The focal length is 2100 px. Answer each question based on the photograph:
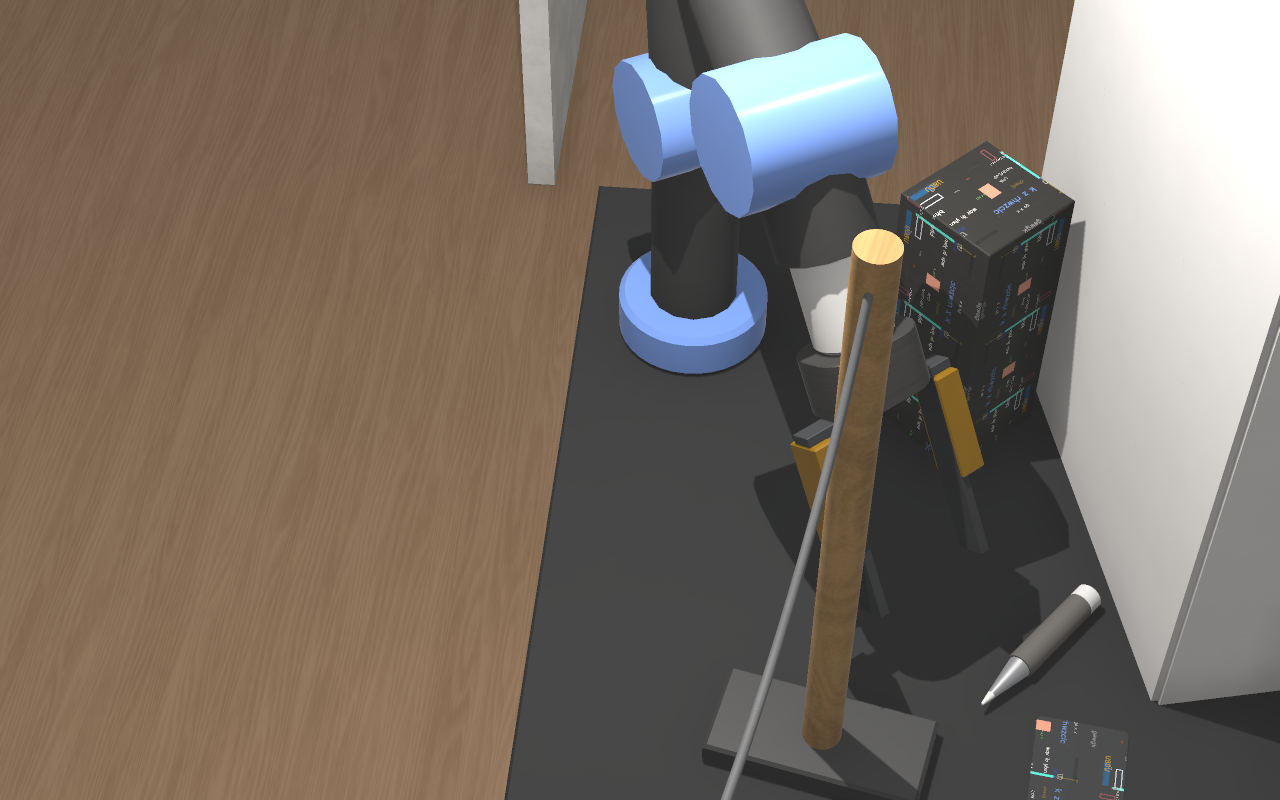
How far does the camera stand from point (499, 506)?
217.8 cm

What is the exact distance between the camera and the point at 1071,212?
1.273m

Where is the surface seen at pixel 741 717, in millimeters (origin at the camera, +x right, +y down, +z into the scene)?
(59, 186, 1230)

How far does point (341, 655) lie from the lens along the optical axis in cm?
205.0

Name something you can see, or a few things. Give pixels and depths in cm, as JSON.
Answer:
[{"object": "marker", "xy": [1046, 639], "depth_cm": 126.6}]

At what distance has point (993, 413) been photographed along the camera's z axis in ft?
4.486

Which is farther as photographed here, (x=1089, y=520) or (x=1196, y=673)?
(x=1089, y=520)

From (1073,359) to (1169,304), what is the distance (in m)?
0.185

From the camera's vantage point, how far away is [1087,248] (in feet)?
4.218

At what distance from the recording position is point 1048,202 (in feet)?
4.153

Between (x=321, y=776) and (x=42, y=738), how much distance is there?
0.271m

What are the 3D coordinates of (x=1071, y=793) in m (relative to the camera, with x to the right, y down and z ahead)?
(0.249, 0.227, 1.211)

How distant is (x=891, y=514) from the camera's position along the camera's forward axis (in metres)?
1.353

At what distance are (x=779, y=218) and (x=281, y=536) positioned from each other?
3.790 ft

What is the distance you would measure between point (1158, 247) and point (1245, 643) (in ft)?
0.791

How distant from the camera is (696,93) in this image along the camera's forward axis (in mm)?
1110

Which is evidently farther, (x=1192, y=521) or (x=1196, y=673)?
(x=1196, y=673)

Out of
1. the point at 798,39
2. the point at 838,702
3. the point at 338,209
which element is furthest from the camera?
the point at 338,209
